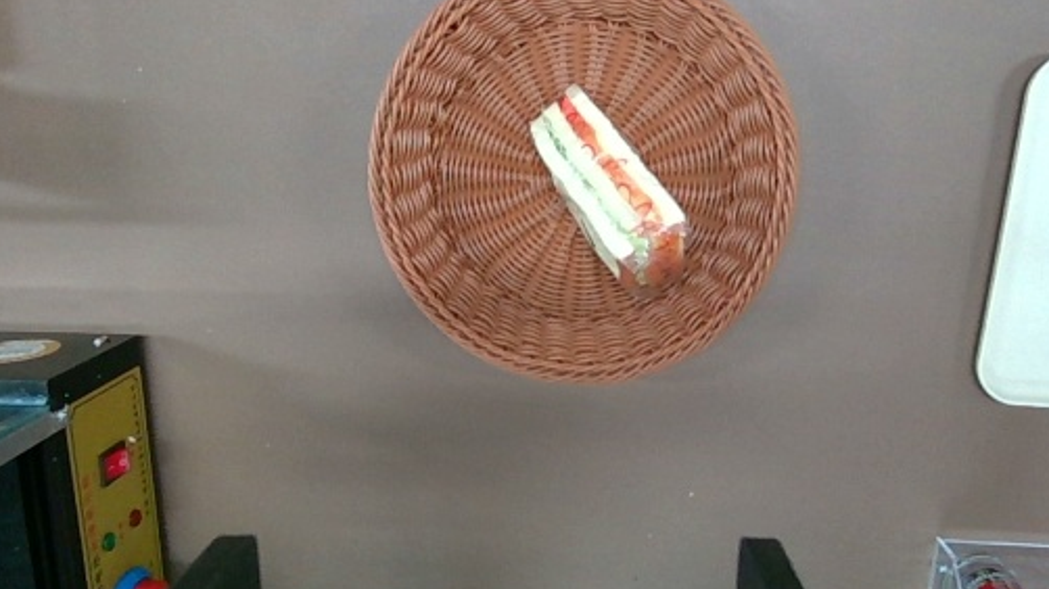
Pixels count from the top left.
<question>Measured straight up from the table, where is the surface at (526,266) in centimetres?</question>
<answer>1.6 cm</answer>
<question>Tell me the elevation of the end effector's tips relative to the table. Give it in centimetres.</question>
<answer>46.5 cm</answer>
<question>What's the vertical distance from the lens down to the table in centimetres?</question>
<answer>61.2 cm</answer>
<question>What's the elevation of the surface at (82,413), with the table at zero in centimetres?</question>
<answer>9.4 cm</answer>
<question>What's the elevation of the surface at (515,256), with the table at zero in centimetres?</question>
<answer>1.5 cm</answer>
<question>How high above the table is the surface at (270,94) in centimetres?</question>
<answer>0.0 cm</answer>
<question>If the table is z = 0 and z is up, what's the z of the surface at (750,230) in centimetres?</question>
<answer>3.8 cm</answer>
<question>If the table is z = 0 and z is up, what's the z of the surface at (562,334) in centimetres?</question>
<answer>3.1 cm</answer>
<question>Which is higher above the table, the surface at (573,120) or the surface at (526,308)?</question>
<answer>the surface at (573,120)</answer>
